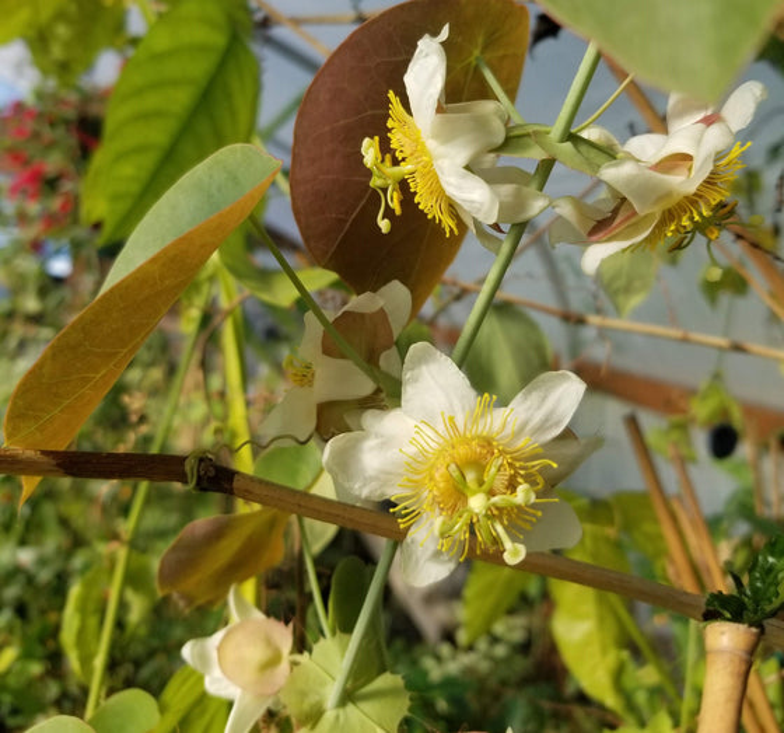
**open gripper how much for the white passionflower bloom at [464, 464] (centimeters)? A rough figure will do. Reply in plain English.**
Probably around 6 centimetres.

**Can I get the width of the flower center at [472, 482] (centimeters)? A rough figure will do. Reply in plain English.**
My estimate is 4 centimetres.

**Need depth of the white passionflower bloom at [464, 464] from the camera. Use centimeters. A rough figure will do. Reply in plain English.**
Somewhere near 27 centimetres.

